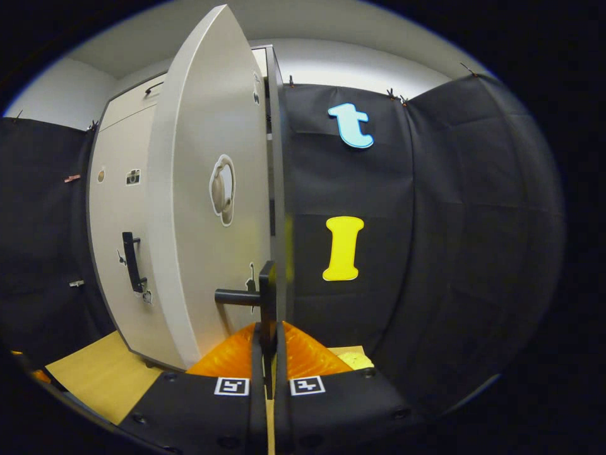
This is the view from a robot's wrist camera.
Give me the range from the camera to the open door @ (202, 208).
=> about 10.3cm
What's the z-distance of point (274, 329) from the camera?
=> about 11.2cm
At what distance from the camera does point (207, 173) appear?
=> about 10.7cm
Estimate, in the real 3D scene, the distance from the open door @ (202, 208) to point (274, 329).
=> about 9.5cm
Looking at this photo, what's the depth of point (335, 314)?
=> about 88.5cm
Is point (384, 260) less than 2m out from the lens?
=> yes
